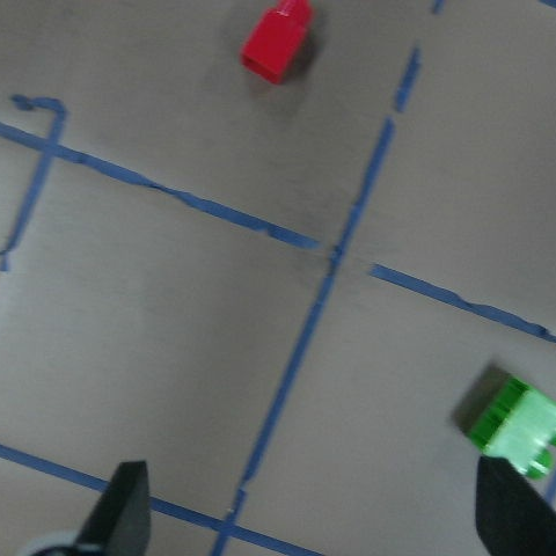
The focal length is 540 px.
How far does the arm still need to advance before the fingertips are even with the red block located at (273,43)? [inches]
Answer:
9.4 in.
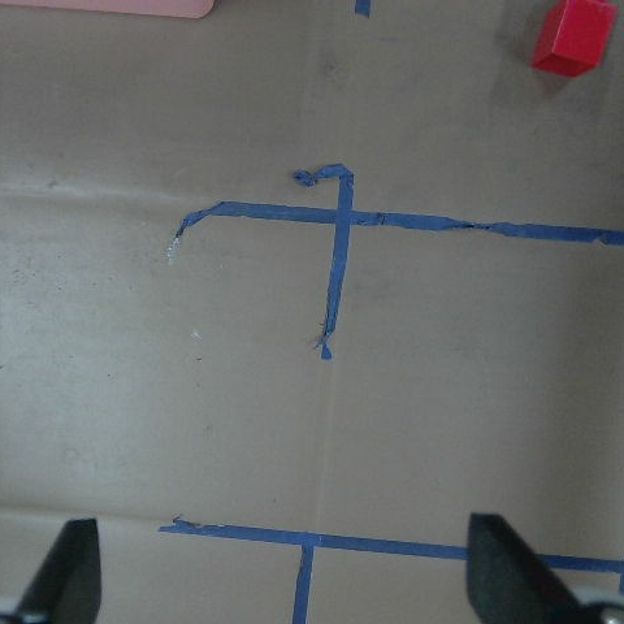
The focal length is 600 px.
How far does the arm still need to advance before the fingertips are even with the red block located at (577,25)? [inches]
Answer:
9.2 in.
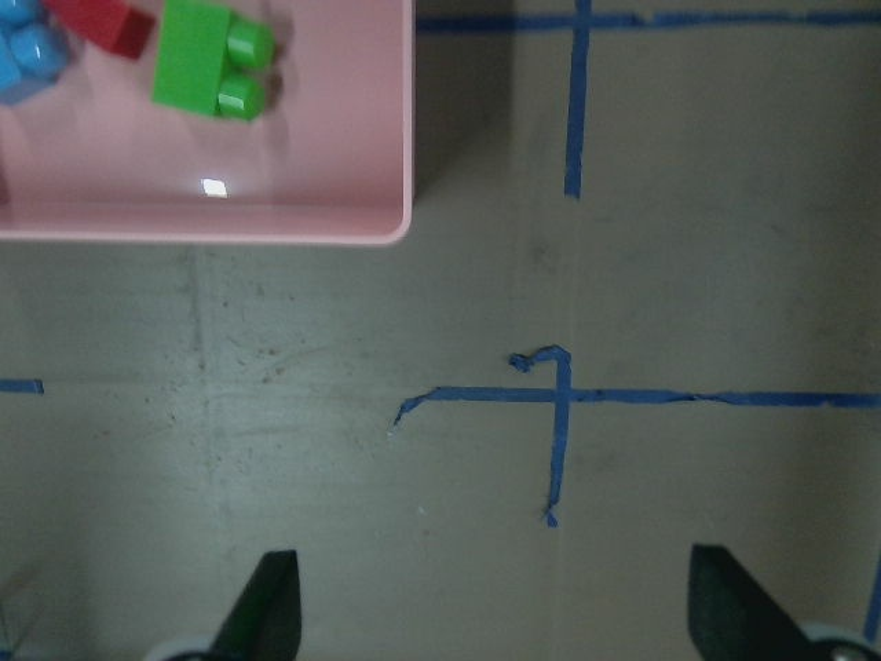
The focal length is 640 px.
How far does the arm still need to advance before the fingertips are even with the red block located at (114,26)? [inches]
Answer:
9.1 in.
